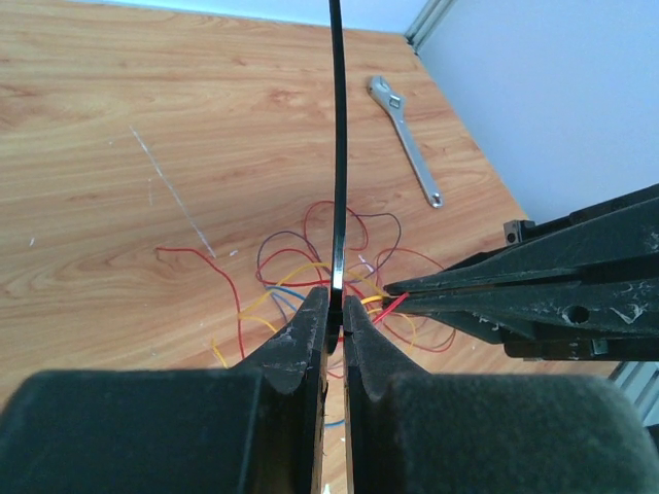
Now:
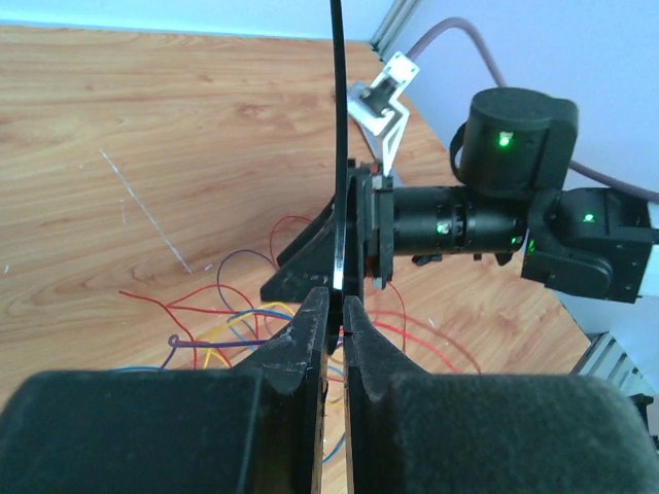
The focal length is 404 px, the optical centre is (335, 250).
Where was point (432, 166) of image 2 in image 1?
[464, 163]
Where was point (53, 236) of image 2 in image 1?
[79, 211]
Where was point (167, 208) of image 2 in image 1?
[194, 190]
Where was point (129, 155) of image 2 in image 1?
[158, 135]
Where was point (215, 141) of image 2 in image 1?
[246, 125]
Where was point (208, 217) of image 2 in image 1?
[235, 202]
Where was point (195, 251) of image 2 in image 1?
[220, 236]
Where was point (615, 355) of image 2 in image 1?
[647, 372]
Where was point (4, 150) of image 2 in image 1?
[36, 122]
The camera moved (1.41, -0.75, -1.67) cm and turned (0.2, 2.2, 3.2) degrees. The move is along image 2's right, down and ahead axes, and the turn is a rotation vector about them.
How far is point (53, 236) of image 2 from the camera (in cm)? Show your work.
Same point in image 1: (79, 211)
Lens distortion: small
With the camera's turn undone = (79, 211) rotated by (-0.2, -2.2, -3.2) degrees = (55, 227)
Parallax in y = 227 - 236 = -9 px, too small to triangulate
Estimated depth ~ 35.9 cm
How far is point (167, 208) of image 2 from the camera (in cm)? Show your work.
Same point in image 1: (194, 190)
Lens distortion: small
With the camera's turn undone = (194, 190) rotated by (-0.2, -2.2, -3.2) degrees = (173, 199)
Parallax in y = 199 - 208 = -9 px, too small to triangulate
Estimated depth ~ 42.6 cm
